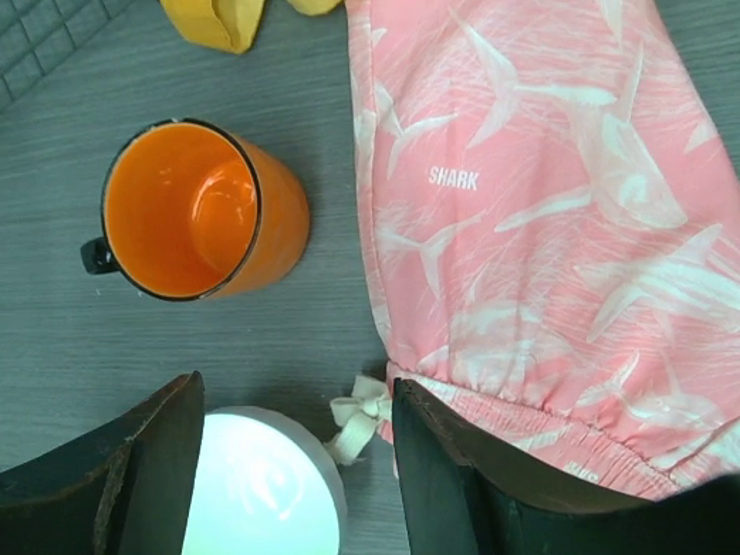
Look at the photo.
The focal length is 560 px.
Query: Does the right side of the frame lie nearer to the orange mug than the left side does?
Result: no
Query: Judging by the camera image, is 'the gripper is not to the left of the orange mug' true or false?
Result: true
